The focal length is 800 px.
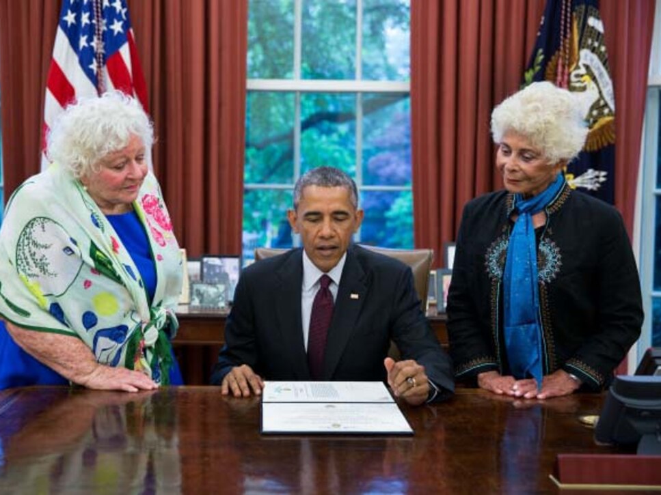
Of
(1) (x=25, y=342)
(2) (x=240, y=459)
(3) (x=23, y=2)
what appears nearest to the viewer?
(2) (x=240, y=459)

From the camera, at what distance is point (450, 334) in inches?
88.0

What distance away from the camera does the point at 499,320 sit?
215cm

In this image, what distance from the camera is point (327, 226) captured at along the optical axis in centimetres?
217

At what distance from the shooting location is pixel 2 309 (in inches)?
76.9

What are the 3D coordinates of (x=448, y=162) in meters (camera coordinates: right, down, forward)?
(0.62, -0.44, 4.19)

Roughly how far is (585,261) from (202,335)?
6.59 feet

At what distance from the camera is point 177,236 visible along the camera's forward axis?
4194mm

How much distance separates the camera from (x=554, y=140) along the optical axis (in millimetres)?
2065

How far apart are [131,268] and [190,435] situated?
25.2 inches

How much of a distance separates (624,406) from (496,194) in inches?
37.0

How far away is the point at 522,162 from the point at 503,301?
14.6 inches

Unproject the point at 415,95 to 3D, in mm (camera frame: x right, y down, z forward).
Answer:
(449, -805, 4242)

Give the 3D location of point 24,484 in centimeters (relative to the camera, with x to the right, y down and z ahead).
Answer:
(-50, 39, 130)

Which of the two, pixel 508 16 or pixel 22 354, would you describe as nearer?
pixel 22 354

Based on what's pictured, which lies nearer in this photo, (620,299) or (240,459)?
(240,459)

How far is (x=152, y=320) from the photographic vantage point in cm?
215

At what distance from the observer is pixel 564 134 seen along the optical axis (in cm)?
207

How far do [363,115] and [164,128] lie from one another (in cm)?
115

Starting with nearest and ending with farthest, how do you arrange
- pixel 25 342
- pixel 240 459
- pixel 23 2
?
pixel 240 459 → pixel 25 342 → pixel 23 2

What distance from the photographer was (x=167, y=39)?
13.5 ft

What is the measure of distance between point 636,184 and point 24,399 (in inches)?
133
